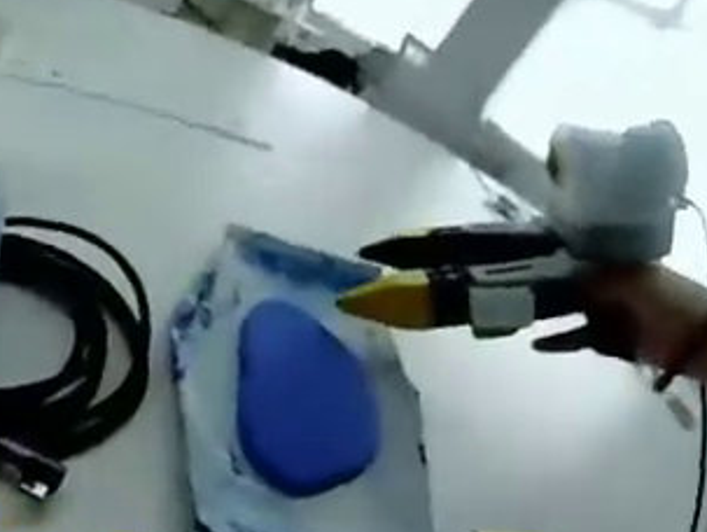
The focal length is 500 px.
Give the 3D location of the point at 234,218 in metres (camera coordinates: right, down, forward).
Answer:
(-0.081, -0.034, 0.335)

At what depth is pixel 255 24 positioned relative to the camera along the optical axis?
315.8 cm

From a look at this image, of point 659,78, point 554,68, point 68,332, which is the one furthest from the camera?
point 554,68

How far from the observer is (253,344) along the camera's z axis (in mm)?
223

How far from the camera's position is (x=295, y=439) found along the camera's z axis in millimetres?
191

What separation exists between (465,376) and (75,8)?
0.709m

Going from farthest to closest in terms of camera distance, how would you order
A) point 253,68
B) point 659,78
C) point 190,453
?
1. point 659,78
2. point 253,68
3. point 190,453

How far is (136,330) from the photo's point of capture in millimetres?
191

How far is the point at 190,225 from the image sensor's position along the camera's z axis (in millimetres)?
294

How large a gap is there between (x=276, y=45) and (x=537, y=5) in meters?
1.577

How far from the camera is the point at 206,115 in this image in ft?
1.545

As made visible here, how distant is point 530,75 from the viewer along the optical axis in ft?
8.477

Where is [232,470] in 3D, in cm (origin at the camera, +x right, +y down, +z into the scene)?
(-4.2, 7.2, 16.0)

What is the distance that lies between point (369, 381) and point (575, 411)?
0.999 feet

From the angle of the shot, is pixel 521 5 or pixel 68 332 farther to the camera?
pixel 521 5

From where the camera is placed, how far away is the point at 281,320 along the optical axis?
0.815ft

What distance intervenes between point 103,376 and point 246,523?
0.258ft

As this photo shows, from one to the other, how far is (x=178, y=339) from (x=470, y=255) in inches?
7.29

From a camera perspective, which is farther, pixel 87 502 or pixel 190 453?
pixel 190 453

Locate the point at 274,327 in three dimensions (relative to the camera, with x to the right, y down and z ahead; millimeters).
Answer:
(-39, 30, 241)

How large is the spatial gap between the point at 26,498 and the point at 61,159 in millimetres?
223

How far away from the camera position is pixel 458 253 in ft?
1.012

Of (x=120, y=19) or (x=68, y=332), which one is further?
(x=120, y=19)
